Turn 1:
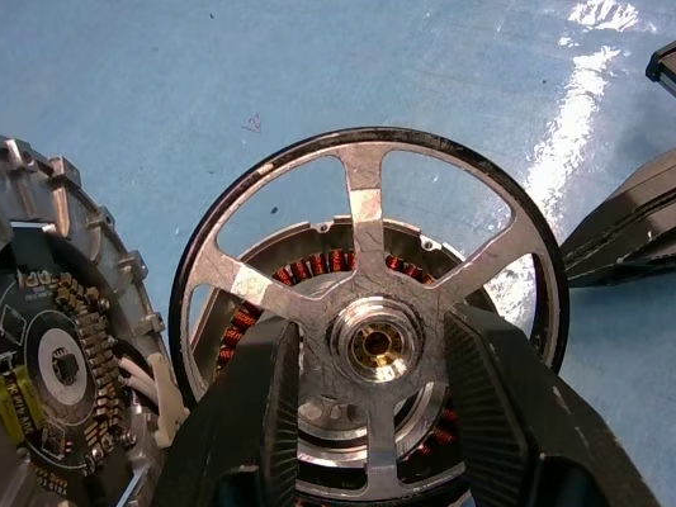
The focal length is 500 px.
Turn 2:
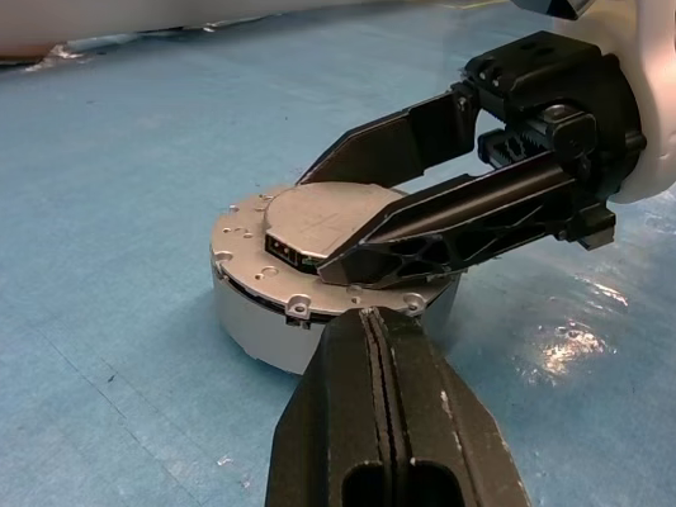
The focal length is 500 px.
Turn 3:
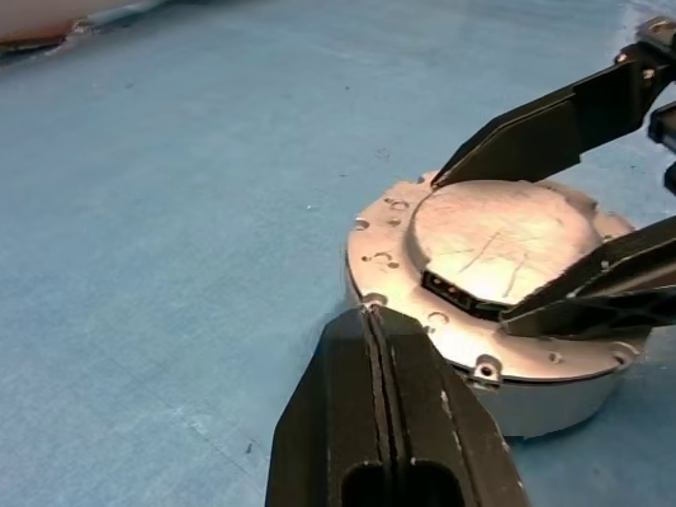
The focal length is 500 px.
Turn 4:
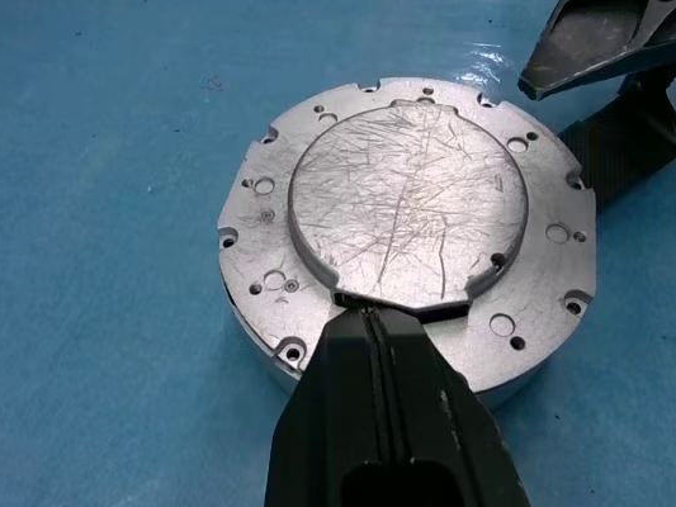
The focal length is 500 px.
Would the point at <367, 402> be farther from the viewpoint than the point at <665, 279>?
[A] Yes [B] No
B
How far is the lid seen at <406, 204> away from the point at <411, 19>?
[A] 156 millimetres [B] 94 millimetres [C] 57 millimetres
A
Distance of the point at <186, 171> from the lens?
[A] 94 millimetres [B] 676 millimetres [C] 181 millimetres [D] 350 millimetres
C
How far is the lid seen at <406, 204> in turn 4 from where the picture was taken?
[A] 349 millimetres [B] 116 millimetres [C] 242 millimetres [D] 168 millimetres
B
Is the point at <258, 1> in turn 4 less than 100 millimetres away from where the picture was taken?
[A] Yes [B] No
B
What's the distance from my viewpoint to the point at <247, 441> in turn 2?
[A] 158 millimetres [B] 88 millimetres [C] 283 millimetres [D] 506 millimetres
A
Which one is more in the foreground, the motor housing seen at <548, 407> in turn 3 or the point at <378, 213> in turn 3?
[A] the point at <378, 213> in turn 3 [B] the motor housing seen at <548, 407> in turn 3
B
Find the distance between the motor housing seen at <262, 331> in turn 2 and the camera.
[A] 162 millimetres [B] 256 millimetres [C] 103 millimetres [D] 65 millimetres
A
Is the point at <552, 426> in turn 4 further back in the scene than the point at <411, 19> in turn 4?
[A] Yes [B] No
B
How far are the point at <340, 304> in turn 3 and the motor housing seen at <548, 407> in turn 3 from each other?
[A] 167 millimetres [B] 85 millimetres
B
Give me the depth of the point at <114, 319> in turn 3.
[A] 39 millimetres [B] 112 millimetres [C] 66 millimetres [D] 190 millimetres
D
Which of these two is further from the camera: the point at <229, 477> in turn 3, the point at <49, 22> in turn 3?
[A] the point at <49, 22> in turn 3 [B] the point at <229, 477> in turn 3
A
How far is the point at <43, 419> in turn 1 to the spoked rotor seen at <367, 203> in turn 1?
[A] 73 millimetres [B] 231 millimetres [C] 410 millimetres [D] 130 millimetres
A
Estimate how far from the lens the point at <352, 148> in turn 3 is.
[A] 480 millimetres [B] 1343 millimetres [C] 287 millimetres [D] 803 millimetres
C
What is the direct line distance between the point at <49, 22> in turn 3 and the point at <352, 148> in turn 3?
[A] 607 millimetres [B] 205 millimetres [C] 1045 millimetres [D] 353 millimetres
D
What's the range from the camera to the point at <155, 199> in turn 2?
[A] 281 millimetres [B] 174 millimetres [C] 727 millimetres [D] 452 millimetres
A
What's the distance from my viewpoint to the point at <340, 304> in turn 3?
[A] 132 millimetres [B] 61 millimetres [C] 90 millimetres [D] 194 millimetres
D
